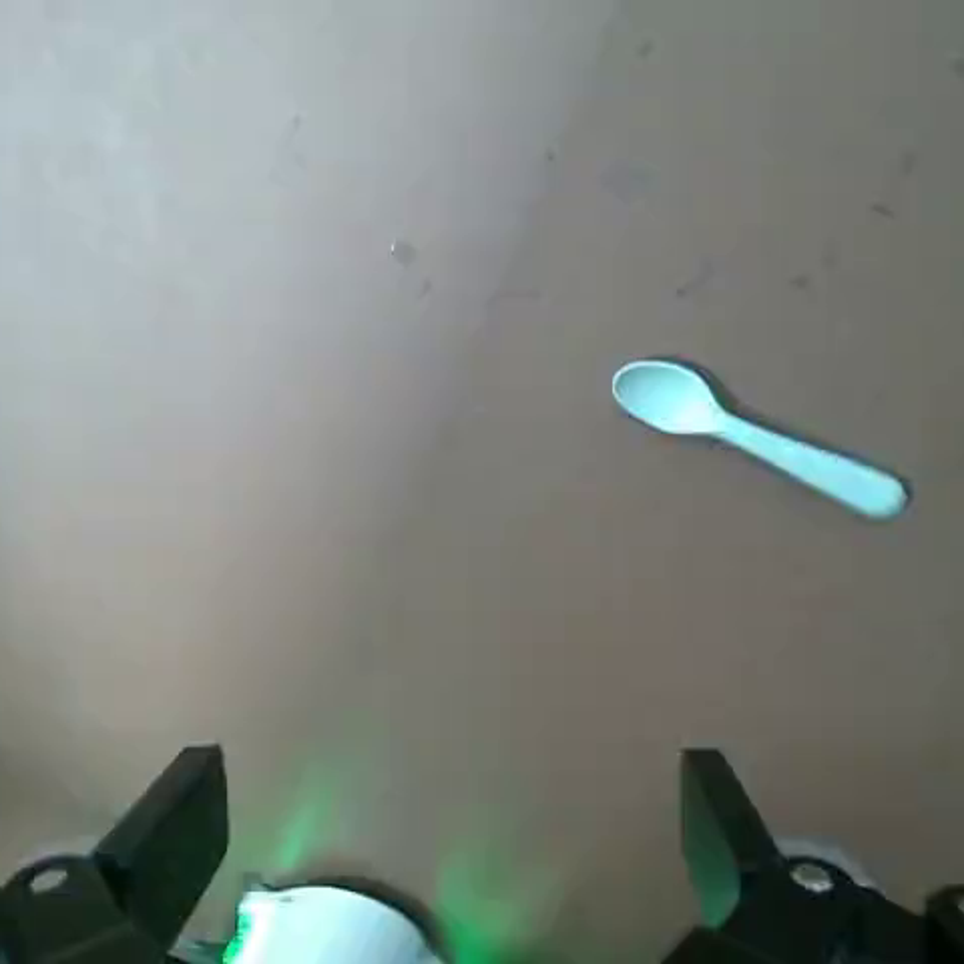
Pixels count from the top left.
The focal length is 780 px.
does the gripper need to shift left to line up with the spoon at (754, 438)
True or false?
False
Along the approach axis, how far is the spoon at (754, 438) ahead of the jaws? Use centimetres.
About 24.2 cm, forward only.
